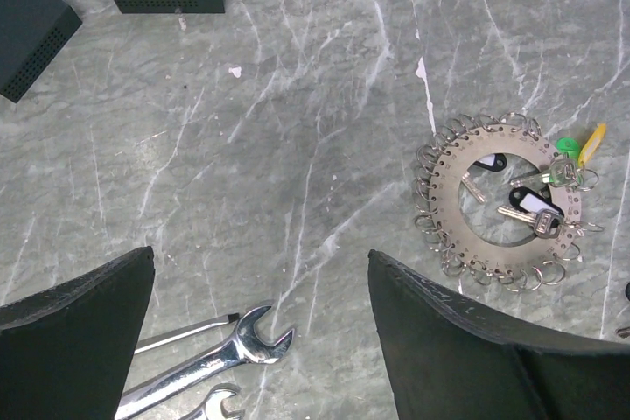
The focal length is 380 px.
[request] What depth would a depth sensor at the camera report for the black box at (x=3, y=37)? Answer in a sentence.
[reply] In camera coordinates, the black box at (x=3, y=37) has a depth of 32.7 centimeters.
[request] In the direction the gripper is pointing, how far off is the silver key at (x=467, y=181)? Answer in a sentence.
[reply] The forward distance from the fingertips along the gripper's pointing direction to the silver key at (x=467, y=181) is 16.3 centimeters.
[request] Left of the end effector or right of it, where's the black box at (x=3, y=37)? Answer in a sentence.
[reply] In the photo, the black box at (x=3, y=37) is found to the left of the gripper.
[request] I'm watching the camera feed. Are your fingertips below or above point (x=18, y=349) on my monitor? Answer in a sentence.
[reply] The fingertips appear above point (x=18, y=349) in the picture.
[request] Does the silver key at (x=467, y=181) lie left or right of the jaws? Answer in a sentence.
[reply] The silver key at (x=467, y=181) is positioned to the gripper's right.
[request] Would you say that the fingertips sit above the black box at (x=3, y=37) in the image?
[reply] No.
